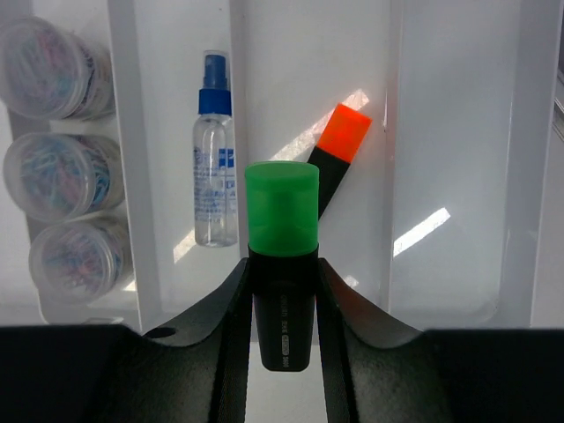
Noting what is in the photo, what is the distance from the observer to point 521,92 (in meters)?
0.22

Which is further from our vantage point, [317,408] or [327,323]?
[317,408]

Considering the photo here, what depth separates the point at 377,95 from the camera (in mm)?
238

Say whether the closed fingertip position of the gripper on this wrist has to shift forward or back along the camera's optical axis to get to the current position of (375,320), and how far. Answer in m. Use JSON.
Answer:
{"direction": "back", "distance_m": 0.066}

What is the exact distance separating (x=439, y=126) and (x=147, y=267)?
239 mm

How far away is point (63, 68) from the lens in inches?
8.38

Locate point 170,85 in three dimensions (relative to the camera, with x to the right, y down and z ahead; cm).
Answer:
(-8.7, -9.6, 25.3)

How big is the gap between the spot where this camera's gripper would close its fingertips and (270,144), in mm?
126

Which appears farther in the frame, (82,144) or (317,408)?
(317,408)

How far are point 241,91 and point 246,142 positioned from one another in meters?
0.04

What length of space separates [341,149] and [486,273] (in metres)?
0.14

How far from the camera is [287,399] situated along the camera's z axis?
29.9 centimetres

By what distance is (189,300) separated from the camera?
0.29m

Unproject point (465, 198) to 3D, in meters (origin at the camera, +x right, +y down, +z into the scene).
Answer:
(0.125, -0.013, 0.245)

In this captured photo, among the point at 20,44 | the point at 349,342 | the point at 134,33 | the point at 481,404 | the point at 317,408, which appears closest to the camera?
the point at 481,404

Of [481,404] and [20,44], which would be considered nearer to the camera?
[481,404]

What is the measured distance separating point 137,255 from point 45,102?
0.12 m

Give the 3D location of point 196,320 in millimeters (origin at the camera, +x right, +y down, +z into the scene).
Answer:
(-22, 25, 84)

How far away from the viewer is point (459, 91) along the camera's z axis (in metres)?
0.23

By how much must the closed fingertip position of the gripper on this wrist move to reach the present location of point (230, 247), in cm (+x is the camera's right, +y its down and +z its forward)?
(-4.5, 0.6, 12.3)

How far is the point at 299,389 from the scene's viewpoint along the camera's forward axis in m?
0.29

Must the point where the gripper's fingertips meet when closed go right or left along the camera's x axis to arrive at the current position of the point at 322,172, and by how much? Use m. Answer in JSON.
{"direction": "right", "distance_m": 0.024}

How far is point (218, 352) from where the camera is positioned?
67 millimetres

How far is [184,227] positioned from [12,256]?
0.17 meters

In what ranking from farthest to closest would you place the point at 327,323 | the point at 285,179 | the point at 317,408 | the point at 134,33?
the point at 317,408, the point at 134,33, the point at 285,179, the point at 327,323

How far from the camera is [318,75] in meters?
0.24

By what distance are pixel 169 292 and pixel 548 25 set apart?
0.31 meters
